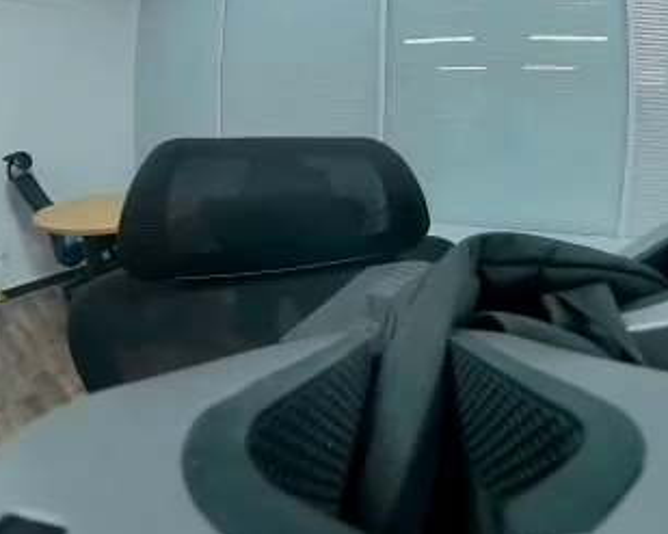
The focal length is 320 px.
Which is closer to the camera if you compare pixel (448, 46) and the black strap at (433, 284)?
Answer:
black strap at (433, 284)
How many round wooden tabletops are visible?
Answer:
There is one round wooden tabletop.
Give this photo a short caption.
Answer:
Black mesh chair and dark bag in an office
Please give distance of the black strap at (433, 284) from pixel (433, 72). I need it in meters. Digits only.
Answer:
1.390
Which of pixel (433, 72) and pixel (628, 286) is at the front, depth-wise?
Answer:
pixel (628, 286)
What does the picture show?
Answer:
A black mesh office chair stands behind a light grey surface with a dark fabric bag or strap on it, with a round wooden table and blind-covered glass panels in the background.
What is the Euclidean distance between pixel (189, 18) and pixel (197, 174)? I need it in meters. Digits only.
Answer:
2.242
